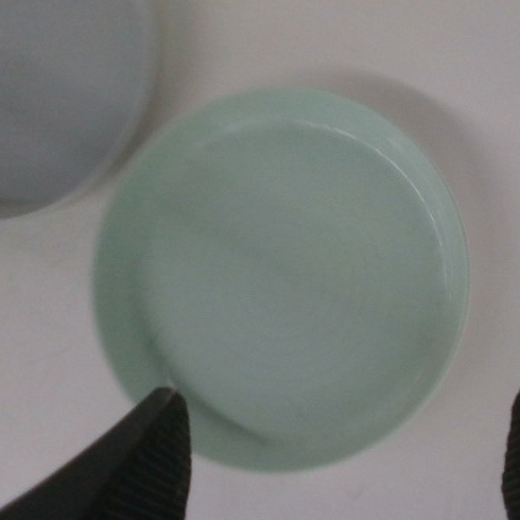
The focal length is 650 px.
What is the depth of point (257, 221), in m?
0.33
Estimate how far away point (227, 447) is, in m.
0.31
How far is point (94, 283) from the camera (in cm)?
32.4
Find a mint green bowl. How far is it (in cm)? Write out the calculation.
Location: (282, 259)
Edges: (280, 90), (280, 470)
Span in pixels = 470 − 90 = 380 px
True span ≈ 18.2 cm
Distance = focal length × true span ÷ span in pixels = 650 × 18.2 ÷ 380 = 31.1 cm
